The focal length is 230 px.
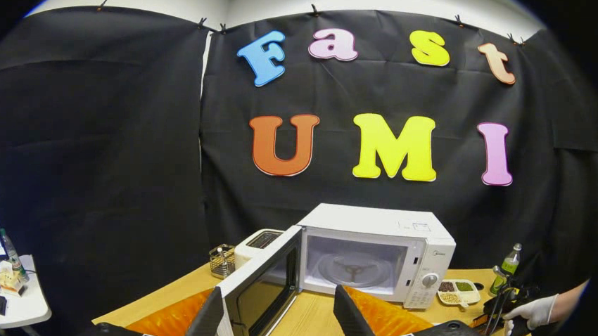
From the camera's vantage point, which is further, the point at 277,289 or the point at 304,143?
the point at 304,143

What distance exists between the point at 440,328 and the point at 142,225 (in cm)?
99.9

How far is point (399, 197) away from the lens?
30.97 inches

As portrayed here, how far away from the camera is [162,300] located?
418 mm

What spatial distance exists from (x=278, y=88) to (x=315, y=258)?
2.556 ft

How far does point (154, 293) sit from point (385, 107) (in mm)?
1063

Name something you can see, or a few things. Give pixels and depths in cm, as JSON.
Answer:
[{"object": "open door", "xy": [259, 290], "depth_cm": 32.8}, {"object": "microwave oven", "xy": [376, 252], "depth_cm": 58.6}]

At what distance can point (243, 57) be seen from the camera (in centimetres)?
96.6

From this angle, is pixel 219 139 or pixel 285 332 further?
pixel 219 139

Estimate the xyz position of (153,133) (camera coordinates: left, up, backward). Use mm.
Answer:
(597, 186, -788)

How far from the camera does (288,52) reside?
0.913 m

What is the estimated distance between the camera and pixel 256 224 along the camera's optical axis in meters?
0.916

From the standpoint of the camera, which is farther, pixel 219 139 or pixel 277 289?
pixel 219 139

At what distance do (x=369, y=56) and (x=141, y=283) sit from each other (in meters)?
1.501

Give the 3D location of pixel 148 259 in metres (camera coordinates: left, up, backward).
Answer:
(0.655, -0.430, -0.732)

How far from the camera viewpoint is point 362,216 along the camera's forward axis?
23.14 inches

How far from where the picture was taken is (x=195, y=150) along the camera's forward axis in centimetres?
92.5

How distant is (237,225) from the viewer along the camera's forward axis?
0.951 metres
